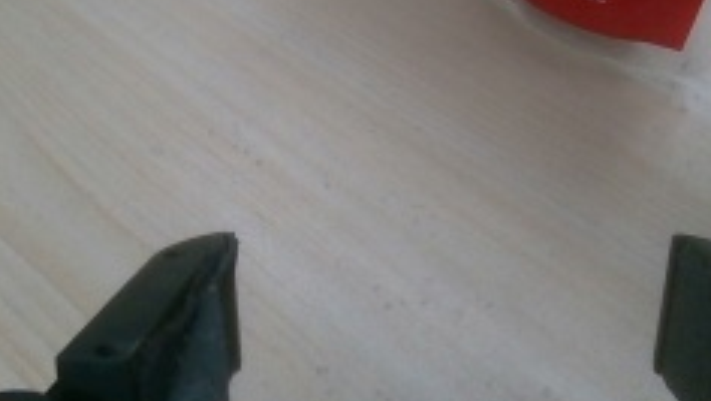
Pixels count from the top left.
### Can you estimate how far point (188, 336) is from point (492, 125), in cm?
11.4 centimetres.

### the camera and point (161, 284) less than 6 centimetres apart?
No.

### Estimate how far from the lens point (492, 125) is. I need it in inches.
6.7 inches.

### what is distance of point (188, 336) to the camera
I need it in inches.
3.0 inches.

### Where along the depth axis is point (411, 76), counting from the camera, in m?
0.181 metres.

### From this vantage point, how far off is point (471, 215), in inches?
6.2 inches.

